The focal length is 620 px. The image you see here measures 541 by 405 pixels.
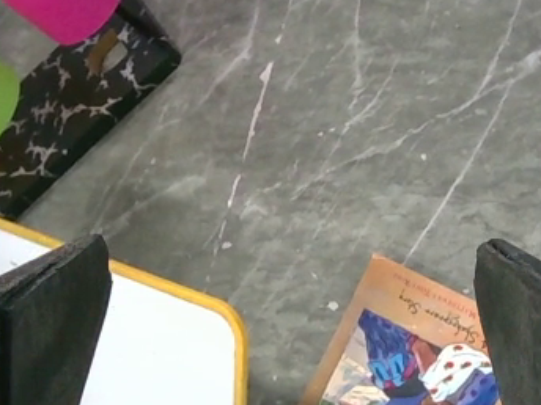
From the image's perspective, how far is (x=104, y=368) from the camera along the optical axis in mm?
414

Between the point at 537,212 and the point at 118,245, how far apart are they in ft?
1.190

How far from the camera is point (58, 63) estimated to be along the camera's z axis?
0.686 m

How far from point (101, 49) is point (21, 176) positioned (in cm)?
15.5

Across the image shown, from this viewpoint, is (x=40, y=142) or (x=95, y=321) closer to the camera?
(x=95, y=321)

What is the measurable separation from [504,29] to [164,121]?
0.323 m

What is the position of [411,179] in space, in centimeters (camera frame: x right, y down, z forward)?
(10.7, -1.7, 46.3)

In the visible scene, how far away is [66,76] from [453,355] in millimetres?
493

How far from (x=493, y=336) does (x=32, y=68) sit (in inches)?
27.97

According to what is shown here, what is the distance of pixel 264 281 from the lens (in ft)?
1.617

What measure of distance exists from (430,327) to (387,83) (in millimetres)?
203

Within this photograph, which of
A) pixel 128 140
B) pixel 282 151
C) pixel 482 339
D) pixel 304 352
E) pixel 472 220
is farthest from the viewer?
pixel 128 140

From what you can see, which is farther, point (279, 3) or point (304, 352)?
point (279, 3)

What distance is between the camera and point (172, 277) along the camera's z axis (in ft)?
1.763

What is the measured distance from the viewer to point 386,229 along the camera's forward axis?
45.9 centimetres

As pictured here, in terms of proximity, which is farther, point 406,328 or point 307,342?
point 307,342

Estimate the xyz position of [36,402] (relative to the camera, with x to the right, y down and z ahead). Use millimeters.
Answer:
(-41, 35, 112)

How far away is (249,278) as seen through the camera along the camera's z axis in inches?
19.71

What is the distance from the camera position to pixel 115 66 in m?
0.639

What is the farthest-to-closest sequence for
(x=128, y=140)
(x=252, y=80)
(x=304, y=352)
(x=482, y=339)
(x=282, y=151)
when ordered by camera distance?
(x=128, y=140) > (x=252, y=80) > (x=282, y=151) > (x=304, y=352) > (x=482, y=339)

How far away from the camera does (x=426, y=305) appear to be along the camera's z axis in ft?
1.357

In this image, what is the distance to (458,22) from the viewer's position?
0.488 metres

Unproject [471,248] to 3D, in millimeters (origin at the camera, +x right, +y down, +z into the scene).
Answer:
(140, 32, 423)
